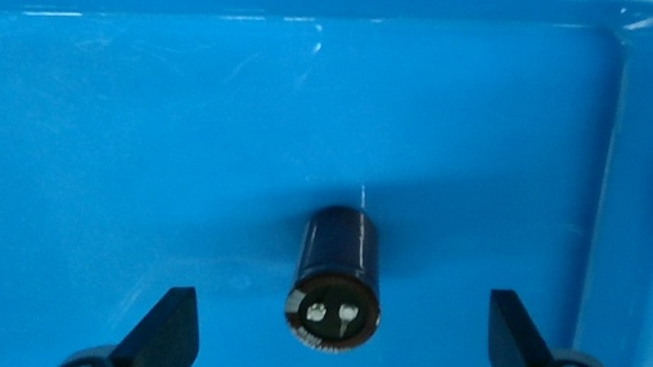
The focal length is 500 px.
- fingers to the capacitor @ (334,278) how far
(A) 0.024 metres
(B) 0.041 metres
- A
